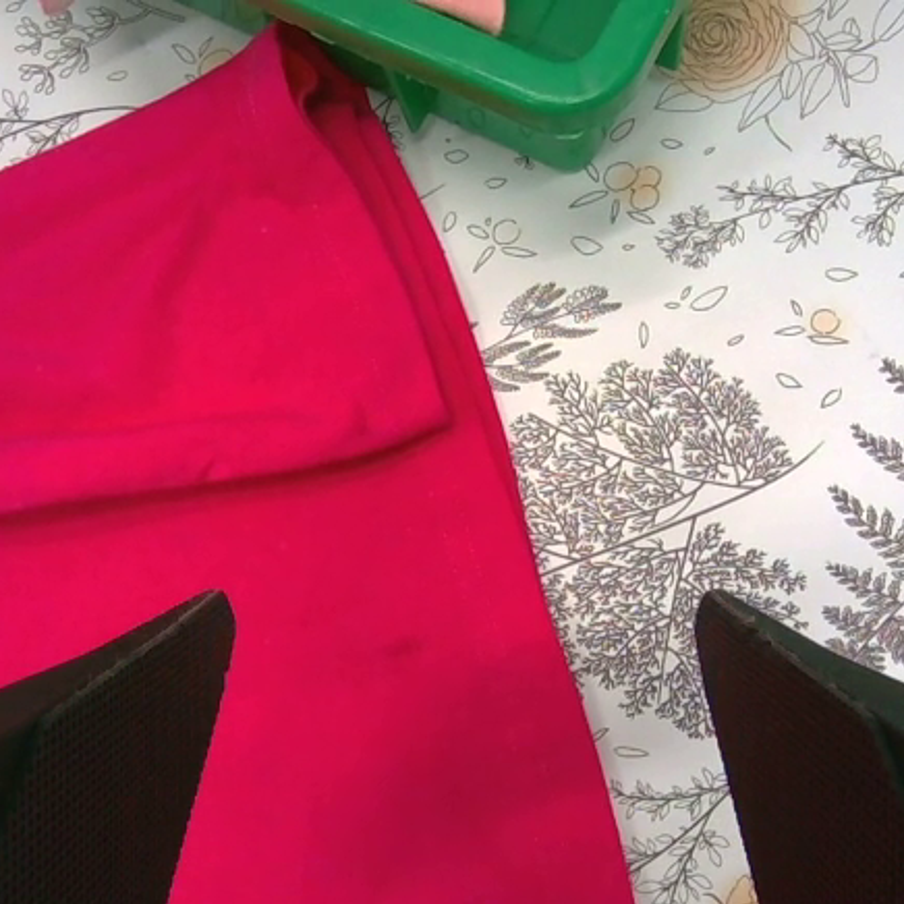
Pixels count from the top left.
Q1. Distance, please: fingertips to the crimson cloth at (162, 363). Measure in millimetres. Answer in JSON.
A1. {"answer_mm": 150}

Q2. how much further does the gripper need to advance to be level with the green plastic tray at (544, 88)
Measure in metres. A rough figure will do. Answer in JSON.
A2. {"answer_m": 0.10}

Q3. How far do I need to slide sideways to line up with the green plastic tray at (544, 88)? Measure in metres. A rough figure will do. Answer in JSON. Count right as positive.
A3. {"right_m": 0.02}

